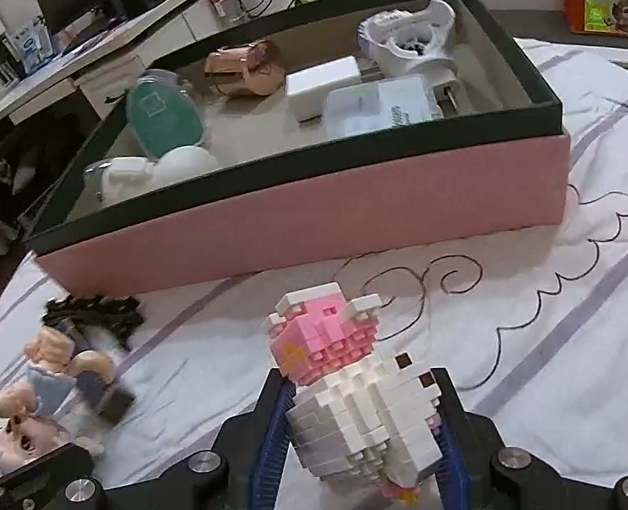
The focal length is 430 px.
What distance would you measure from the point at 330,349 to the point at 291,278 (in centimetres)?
10.2

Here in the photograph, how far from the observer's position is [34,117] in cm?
157.7

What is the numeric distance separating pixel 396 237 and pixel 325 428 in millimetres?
108

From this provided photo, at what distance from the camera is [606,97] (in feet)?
0.656

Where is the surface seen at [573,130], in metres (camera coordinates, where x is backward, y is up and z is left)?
(-0.191, 0.069, -0.137)

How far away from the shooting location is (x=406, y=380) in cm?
8.9

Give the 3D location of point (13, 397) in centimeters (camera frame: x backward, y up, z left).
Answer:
(-13.4, -5.5, 12.4)

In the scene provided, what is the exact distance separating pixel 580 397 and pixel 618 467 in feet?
0.093

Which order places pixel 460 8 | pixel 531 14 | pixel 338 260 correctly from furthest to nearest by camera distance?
1. pixel 531 14
2. pixel 460 8
3. pixel 338 260

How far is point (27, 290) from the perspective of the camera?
11.07 inches

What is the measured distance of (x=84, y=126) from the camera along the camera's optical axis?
5.866ft

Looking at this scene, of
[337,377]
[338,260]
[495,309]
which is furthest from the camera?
[338,260]

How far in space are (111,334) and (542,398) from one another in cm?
21.1

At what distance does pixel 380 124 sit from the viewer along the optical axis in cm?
18.9

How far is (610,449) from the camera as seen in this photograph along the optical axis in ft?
0.325

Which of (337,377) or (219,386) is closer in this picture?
(337,377)

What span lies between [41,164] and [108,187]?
177.8 centimetres

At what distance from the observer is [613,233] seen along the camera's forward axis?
147 mm

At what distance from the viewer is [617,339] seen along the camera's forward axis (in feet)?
0.395

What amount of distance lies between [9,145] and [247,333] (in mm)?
1925

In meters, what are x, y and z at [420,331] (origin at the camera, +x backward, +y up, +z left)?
(-0.155, -0.029, -0.040)

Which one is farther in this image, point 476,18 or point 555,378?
point 476,18
